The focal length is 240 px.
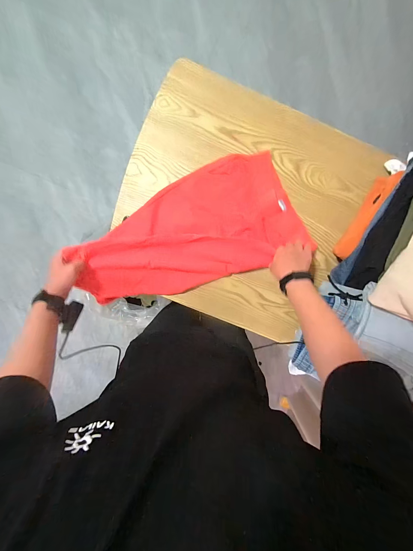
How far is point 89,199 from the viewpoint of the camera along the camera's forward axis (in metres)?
1.331

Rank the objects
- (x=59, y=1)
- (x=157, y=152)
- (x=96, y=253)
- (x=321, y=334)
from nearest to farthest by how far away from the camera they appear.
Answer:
(x=321, y=334) → (x=96, y=253) → (x=157, y=152) → (x=59, y=1)

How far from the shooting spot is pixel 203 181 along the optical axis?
627 millimetres

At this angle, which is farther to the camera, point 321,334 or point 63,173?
point 63,173

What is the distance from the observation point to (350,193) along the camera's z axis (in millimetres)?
639

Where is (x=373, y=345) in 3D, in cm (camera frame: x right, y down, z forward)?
(37.8, 15.7, 53.8)

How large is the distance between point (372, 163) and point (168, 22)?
1.329 m

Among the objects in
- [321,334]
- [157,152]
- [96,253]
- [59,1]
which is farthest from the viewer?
[59,1]

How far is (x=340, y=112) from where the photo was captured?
131.1cm

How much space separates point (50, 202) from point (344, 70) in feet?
5.786

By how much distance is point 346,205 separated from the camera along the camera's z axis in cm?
63.2

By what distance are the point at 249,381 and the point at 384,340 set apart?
0.320 m

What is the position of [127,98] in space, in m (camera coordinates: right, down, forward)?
(-0.410, -0.925, 1.245)

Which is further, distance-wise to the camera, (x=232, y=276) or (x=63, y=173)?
(x=63, y=173)

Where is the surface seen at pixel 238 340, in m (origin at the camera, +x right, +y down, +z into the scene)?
(0.092, 0.184, 0.678)

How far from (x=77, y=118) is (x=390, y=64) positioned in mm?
1706

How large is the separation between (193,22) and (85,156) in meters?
0.889

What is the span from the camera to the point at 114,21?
1.219m

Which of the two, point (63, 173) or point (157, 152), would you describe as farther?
point (63, 173)

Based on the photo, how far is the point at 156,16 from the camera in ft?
3.967

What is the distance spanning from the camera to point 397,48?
1.211 metres

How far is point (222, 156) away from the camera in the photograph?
0.625 meters

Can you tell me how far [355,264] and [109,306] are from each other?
1069mm
